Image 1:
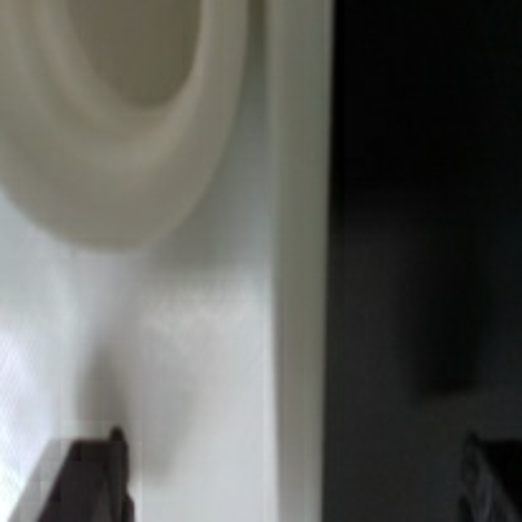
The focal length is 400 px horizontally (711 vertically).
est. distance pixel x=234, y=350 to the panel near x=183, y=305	0.012 meters
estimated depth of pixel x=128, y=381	0.088 meters
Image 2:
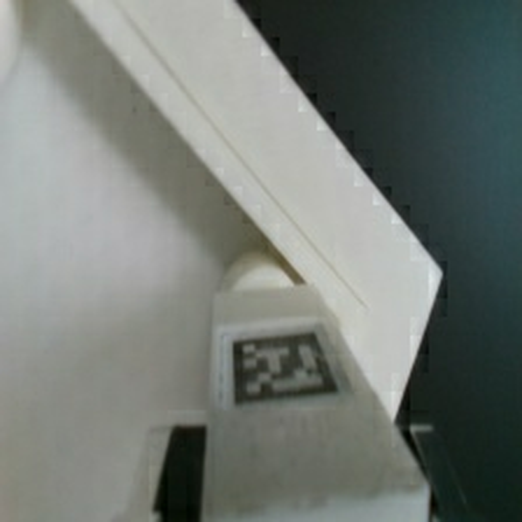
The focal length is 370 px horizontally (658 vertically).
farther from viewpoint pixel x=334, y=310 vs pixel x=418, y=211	pixel x=418, y=211
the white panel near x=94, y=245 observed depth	0.135 meters
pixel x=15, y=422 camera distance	0.135 meters
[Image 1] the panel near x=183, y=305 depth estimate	0.084 meters
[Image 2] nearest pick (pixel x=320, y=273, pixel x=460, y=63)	pixel x=320, y=273
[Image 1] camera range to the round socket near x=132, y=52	0.071 meters
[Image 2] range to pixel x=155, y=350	0.140 meters
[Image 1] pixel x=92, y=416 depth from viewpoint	0.090 meters
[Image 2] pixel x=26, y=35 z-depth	0.127 meters
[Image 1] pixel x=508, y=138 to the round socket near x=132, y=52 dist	0.072 meters
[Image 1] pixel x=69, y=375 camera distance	0.087 meters
